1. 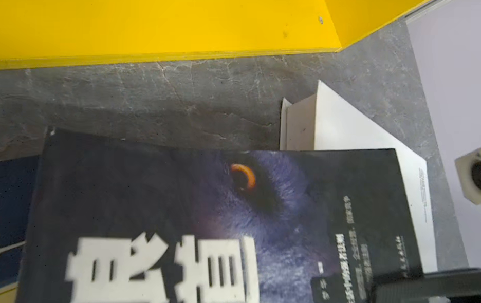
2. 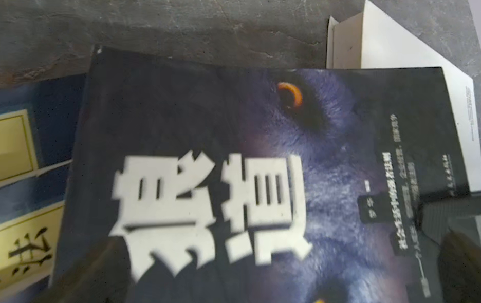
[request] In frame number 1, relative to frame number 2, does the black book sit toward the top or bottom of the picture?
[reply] bottom
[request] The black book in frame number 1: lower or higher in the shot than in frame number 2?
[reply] lower
